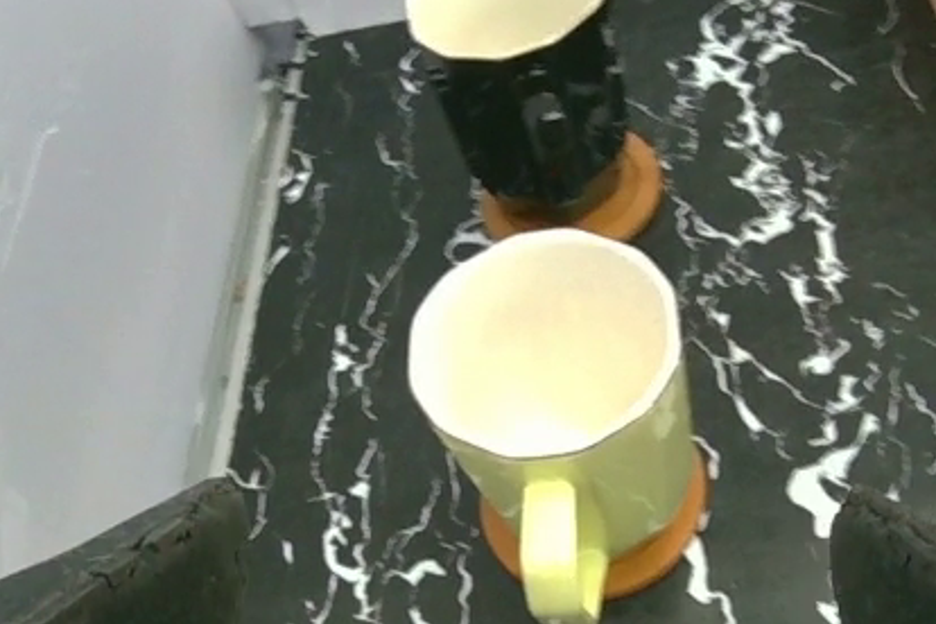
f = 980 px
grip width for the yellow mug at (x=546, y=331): 0.07 metres.
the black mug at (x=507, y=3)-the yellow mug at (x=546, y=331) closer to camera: The yellow mug.
